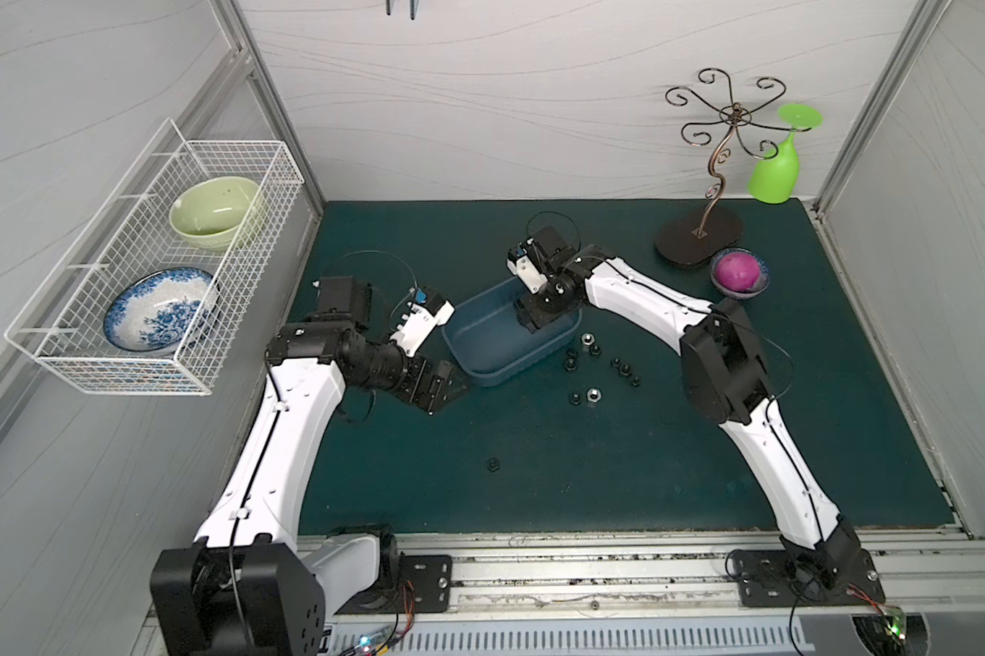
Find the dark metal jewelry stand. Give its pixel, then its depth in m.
(686, 249), 1.136 m
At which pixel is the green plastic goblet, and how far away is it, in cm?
(773, 179), 96.7 cm
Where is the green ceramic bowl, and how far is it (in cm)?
(209, 214), 73.2 cm
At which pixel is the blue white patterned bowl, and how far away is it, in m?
(158, 312), 0.652 m
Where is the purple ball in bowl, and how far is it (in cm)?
(740, 274), 102.1 cm
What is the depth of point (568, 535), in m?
0.815
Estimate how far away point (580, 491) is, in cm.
83.4
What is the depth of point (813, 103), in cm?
103.7
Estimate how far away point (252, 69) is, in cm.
95.2
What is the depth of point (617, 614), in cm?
72.6
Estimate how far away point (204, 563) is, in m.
0.404
